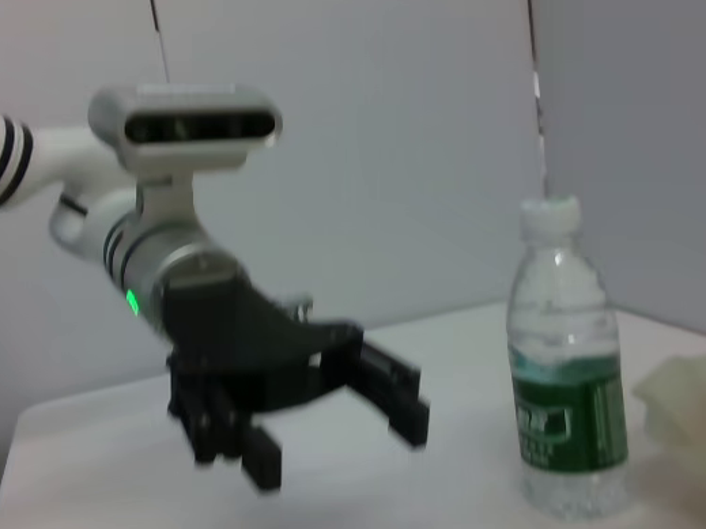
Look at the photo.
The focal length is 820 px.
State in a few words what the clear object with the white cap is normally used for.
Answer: Holding drinking water
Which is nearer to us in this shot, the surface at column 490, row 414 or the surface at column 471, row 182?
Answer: The surface at column 490, row 414
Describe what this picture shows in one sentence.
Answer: A white robot arm with a black gripper and a camera mounted on it hangs over a white surface, with a clear bottle with a green label standing to the right.
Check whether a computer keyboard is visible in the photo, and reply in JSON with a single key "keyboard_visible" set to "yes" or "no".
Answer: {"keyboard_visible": "no"}
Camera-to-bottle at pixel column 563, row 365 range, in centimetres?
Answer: 44.1 centimetres
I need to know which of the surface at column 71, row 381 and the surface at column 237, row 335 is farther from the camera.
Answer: The surface at column 71, row 381
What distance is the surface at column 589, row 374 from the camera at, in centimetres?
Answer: 44.1 centimetres
